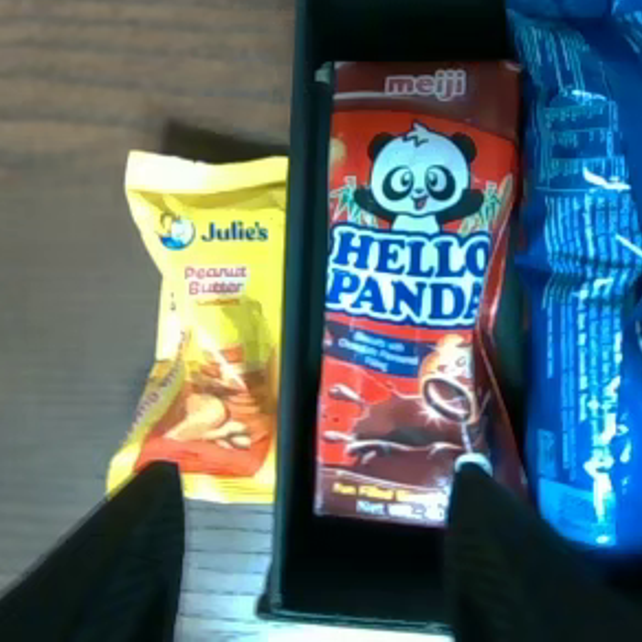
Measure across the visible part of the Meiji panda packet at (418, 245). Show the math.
Real size ≈ 13.0 cm
Opposite edges: (418, 64), (418, 524)
Apparent size = 524 - 64 = 460 px
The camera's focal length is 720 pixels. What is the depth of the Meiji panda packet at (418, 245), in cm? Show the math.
Depth = focal length * real size / apparent size = 720 * 13.0 / 460 = 20.3 cm
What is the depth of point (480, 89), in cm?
20.0
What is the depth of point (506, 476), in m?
0.206
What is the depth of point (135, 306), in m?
0.273
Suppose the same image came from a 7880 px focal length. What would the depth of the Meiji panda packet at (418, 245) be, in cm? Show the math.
Depth = focal length * real size / apparent size = 7880 * 13.0 / 460 = 222.7 cm
